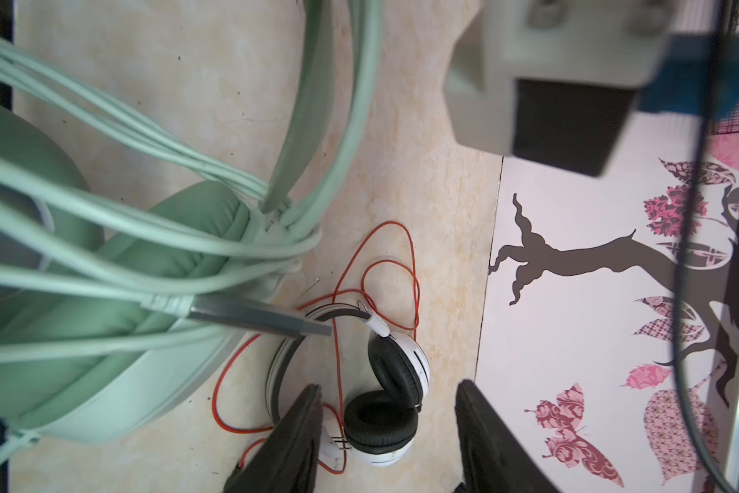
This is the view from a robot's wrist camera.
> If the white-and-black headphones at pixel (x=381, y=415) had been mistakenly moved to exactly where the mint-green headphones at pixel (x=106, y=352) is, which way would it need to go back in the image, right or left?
Right
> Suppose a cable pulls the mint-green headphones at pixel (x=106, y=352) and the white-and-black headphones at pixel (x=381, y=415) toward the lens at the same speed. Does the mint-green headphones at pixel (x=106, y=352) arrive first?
Yes
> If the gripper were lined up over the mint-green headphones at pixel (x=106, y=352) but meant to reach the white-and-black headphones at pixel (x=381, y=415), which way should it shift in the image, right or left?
Right
